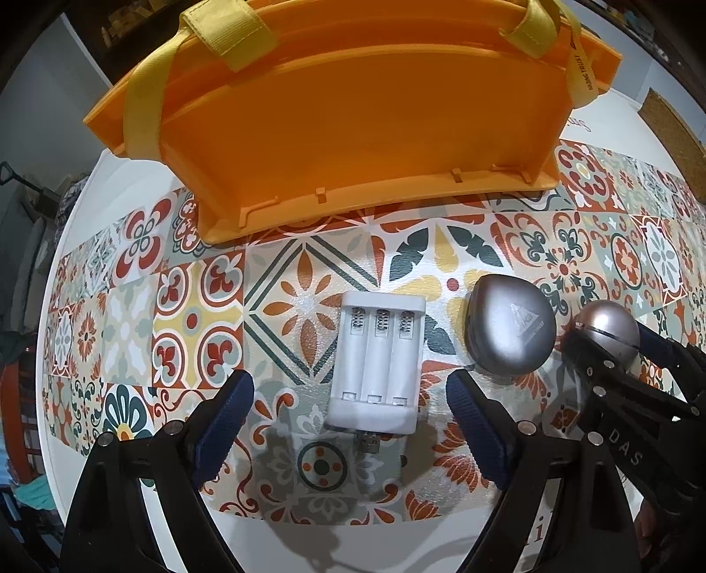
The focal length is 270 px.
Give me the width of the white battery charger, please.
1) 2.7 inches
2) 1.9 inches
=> 2
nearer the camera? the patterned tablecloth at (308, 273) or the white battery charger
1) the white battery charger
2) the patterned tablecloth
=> 1
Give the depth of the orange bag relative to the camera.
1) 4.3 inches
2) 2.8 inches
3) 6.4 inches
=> 1
